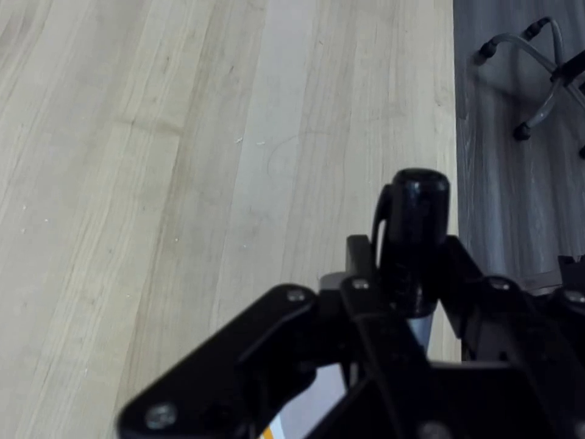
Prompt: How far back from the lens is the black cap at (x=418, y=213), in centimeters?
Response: 14.4cm

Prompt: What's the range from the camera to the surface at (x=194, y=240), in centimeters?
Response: 29.7cm

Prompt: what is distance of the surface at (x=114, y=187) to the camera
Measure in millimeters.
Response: 291mm

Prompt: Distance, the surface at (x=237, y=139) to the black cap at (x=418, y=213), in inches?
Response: 8.4in

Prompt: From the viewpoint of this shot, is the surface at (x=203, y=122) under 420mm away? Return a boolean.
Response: True

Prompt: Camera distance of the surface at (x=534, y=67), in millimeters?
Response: 1967mm

